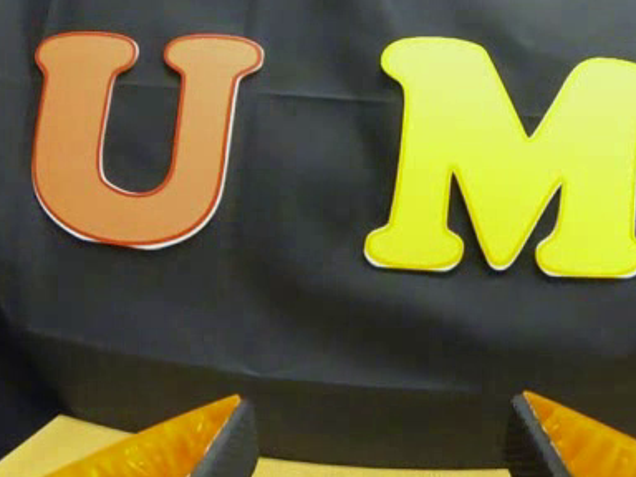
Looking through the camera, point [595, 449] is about 106 mm away.
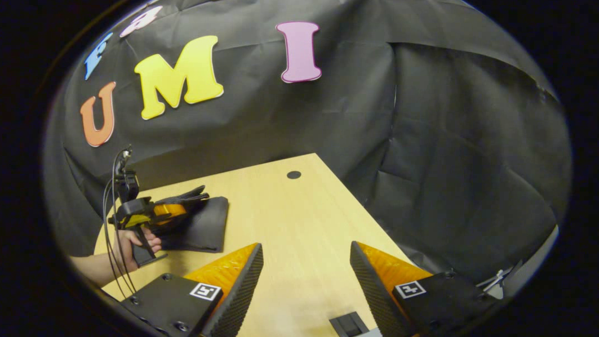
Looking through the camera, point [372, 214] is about 1088 mm away.
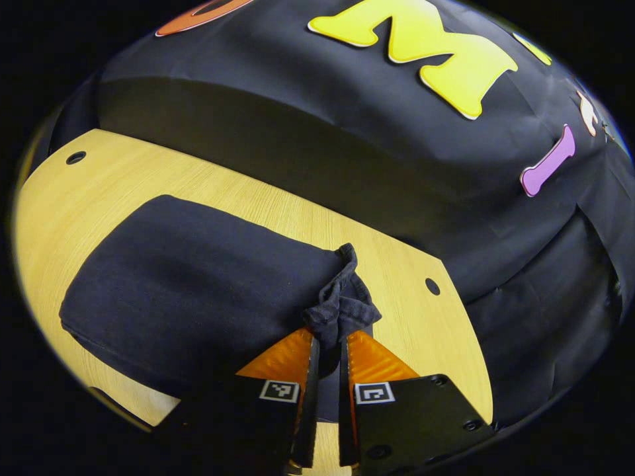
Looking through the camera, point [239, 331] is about 145 mm away.
